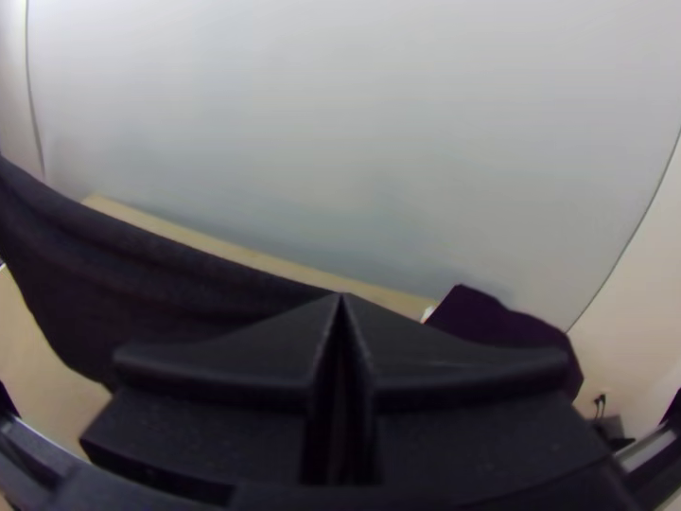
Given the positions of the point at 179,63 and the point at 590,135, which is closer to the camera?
the point at 590,135

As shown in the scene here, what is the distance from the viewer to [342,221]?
27.05 inches

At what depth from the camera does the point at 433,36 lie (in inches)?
16.82

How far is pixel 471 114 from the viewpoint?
49.9cm

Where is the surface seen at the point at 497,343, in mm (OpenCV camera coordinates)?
(223, 132, 416)

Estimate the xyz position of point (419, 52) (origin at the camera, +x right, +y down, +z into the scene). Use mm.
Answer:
(132, -333, 450)

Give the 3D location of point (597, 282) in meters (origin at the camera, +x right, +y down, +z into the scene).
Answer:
(0.674, 0.095, 0.660)

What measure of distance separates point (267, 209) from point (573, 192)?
66.8 cm

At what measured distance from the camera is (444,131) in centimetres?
52.9

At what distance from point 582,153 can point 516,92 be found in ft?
0.634

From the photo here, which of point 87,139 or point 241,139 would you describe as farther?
point 87,139

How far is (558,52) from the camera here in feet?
1.261

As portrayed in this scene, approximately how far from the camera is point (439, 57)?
0.448m

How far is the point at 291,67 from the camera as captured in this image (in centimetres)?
50.6

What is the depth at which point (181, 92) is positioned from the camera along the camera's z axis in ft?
1.850

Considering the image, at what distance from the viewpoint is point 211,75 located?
533 mm

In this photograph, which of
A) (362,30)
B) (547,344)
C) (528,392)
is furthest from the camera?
(362,30)

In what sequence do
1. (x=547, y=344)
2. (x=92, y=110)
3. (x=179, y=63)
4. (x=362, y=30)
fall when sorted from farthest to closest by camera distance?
(x=92, y=110) > (x=179, y=63) > (x=362, y=30) > (x=547, y=344)

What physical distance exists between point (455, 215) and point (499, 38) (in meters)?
0.357

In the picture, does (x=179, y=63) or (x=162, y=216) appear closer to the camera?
(x=179, y=63)

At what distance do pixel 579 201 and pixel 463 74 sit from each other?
36.9cm

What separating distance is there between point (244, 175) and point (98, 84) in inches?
19.42

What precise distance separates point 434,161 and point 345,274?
13.38 inches
